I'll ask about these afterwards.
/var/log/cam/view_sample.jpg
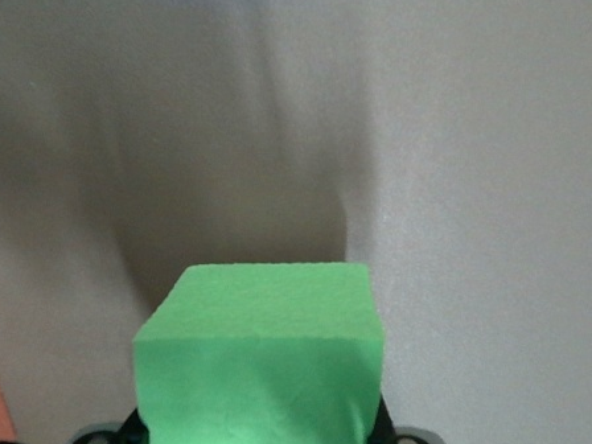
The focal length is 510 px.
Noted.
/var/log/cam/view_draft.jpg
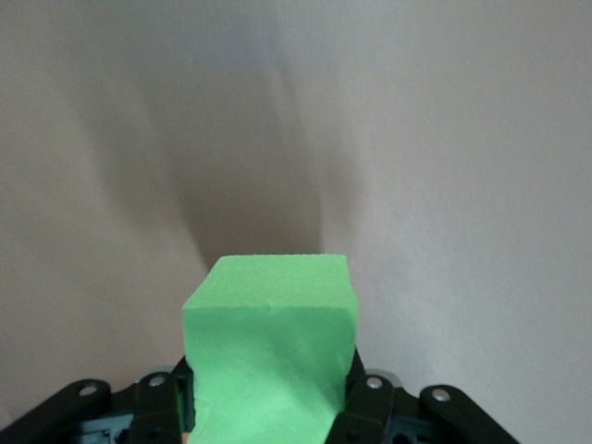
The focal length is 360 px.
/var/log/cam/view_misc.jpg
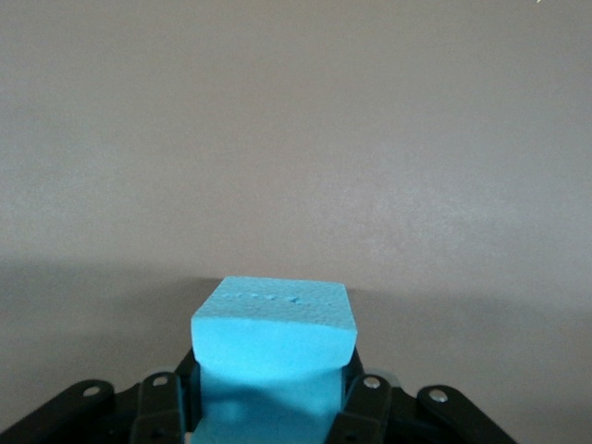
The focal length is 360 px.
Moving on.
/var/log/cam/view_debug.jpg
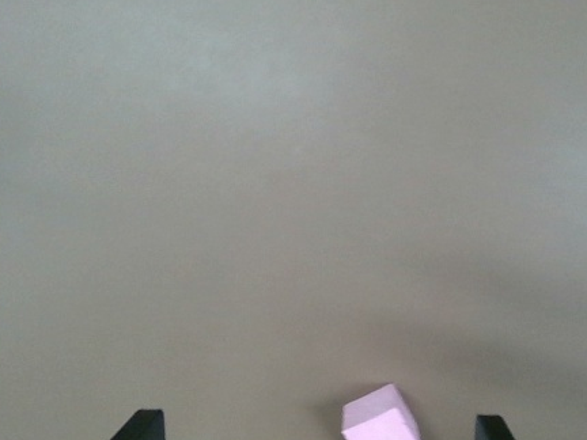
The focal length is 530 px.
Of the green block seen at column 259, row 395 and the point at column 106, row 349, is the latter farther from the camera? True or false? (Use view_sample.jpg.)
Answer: true
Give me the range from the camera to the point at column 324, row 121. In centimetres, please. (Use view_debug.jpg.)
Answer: 55.7 centimeters
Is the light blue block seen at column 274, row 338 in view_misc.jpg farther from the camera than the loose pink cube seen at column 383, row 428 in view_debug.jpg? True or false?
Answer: false
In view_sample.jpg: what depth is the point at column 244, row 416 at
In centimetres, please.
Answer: 12.0 centimeters
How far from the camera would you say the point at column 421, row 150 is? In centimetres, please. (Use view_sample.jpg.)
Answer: 17.6 centimeters
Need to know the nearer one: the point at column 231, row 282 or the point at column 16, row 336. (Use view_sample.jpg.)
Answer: the point at column 231, row 282
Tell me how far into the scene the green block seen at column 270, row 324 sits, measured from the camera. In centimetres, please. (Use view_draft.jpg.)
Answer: 11.7 centimeters
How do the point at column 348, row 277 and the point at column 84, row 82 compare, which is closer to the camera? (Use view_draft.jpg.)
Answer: the point at column 348, row 277
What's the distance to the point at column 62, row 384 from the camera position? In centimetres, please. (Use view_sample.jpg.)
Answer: 19.7 centimeters
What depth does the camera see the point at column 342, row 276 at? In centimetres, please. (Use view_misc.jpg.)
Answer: 23.0 centimeters
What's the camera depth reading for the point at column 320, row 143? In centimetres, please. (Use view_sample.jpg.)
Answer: 17.3 centimeters
